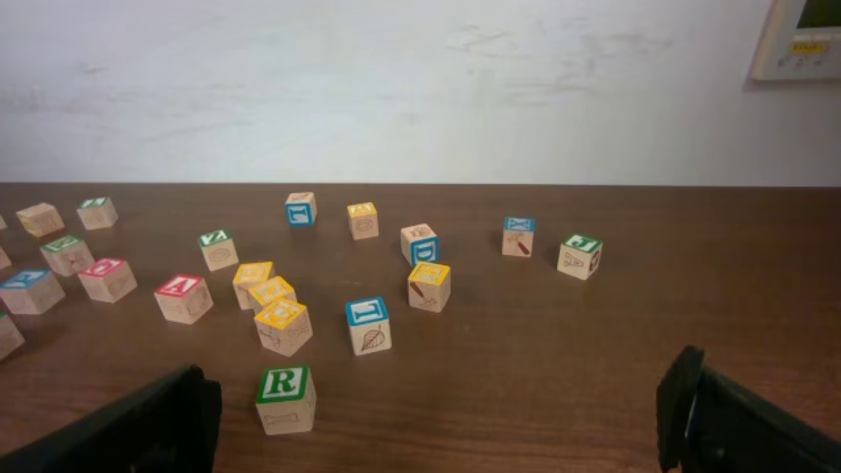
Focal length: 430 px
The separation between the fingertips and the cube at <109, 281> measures 43 cm.
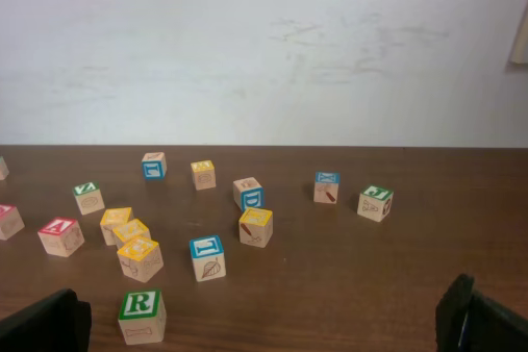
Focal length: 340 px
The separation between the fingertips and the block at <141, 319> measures 20 cm.
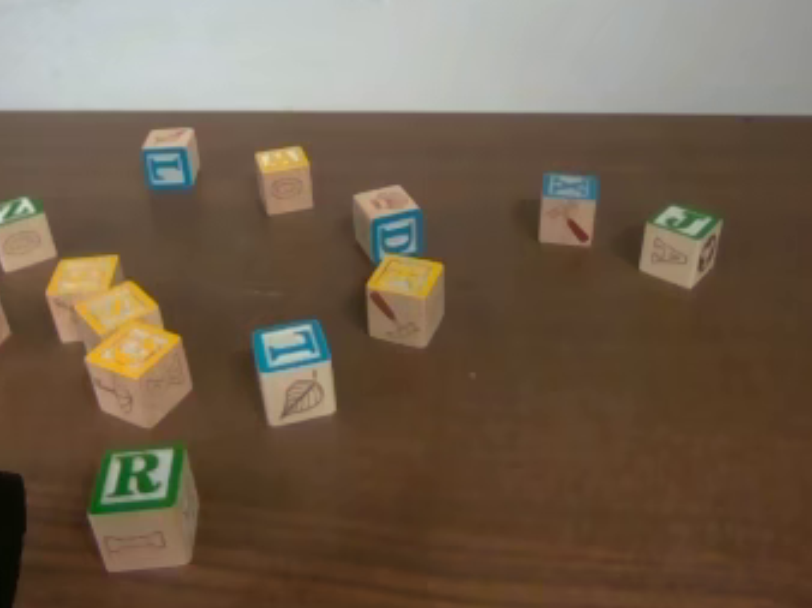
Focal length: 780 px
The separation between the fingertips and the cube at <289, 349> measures 24 cm.
